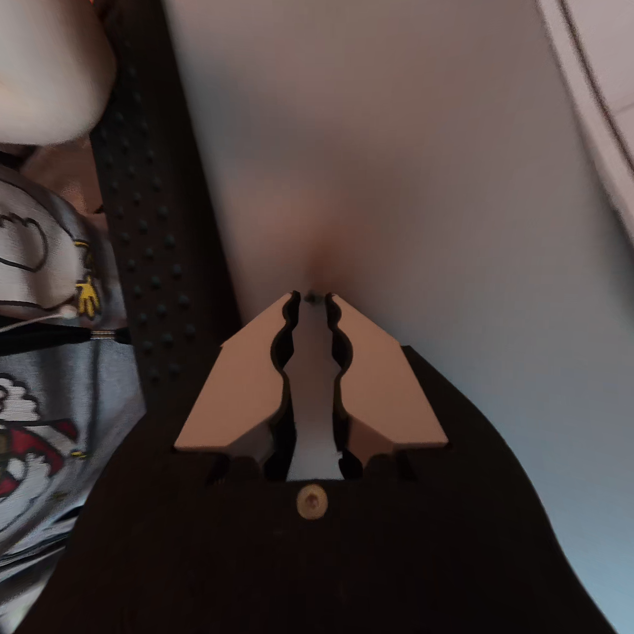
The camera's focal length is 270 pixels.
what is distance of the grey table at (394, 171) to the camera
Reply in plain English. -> Seen from the camera, the grey table at (394, 171) lies at a depth of 5.5 in.
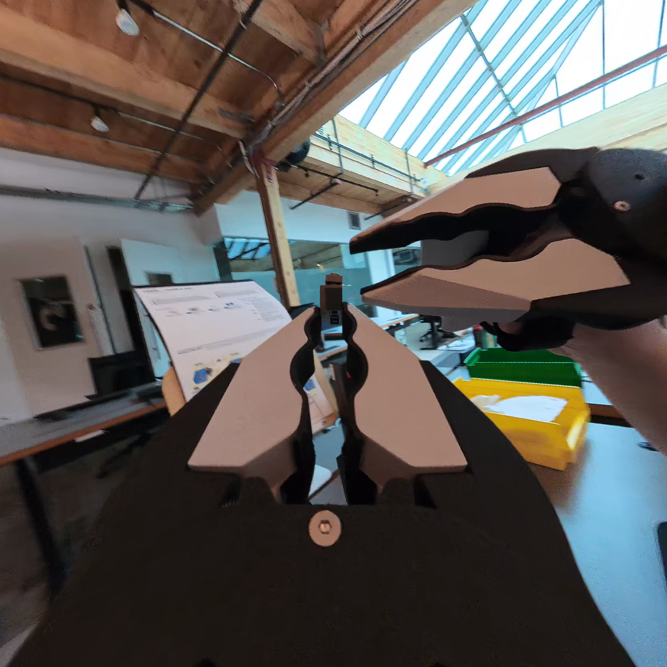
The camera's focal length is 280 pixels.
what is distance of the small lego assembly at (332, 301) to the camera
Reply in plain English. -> Seen from the camera, the small lego assembly at (332, 301) lies at a depth of 5.1 in.
